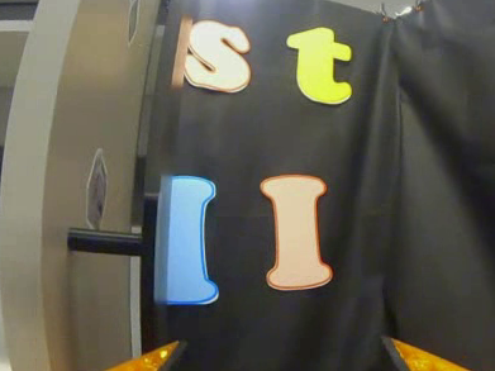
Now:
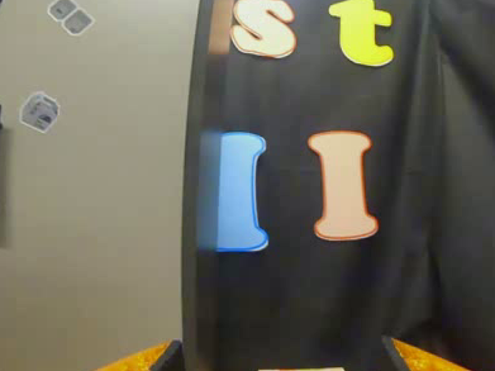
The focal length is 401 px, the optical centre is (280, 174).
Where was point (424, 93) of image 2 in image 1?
[382, 133]
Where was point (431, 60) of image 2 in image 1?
[389, 98]
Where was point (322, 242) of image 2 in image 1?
[274, 293]
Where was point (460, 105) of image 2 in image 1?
[419, 148]
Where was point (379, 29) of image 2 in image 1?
[338, 64]
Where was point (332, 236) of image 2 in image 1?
[284, 285]
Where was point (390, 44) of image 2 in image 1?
[349, 81]
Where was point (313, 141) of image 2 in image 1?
[265, 185]
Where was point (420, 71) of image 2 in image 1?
[378, 110]
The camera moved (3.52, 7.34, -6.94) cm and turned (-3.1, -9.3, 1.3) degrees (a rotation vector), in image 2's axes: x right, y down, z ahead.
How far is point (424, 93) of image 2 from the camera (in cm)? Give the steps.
Same point in image 1: (382, 133)
Lens distortion: too large to triangulate
Depth by eye: about 111.4 cm
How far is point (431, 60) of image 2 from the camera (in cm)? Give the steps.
Same point in image 1: (389, 98)
Lens distortion: too large to triangulate
Depth by eye: about 113.1 cm
